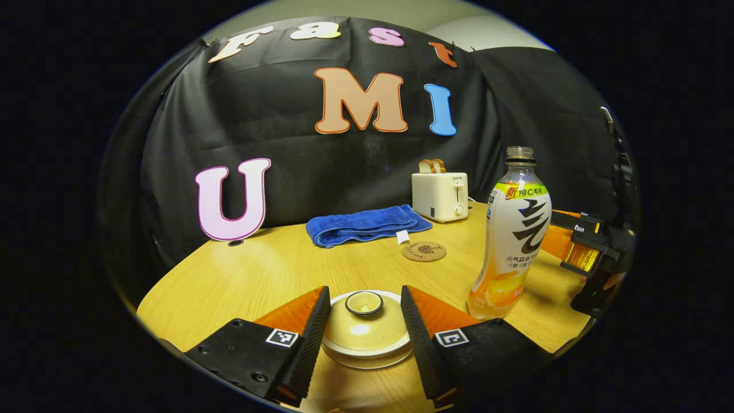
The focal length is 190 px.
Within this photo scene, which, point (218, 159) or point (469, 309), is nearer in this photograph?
point (469, 309)

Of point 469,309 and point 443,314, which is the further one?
point 469,309

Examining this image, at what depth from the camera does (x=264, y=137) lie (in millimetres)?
512

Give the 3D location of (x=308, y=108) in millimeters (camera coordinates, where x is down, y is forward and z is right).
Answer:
(-402, 534, -195)

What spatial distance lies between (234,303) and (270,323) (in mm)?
191

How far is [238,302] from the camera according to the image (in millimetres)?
191

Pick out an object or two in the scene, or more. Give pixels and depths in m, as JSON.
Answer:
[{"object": "small round knob", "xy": [364, 302], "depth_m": 0.125}, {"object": "wooden table", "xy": [241, 281], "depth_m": 0.249}]

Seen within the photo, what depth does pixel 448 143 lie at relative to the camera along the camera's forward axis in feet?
2.311

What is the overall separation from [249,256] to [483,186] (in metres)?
0.913

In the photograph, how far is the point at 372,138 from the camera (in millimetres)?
627

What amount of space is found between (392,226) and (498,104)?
0.788 m

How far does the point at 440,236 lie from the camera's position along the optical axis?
426mm

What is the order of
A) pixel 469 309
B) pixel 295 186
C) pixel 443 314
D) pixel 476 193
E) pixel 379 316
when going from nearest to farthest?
pixel 443 314, pixel 379 316, pixel 469 309, pixel 295 186, pixel 476 193

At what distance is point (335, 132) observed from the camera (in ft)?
1.903

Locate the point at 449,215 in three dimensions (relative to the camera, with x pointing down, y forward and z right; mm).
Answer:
(19, 501, 252)

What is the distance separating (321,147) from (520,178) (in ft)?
1.962

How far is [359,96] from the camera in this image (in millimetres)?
560

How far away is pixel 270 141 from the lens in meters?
0.524
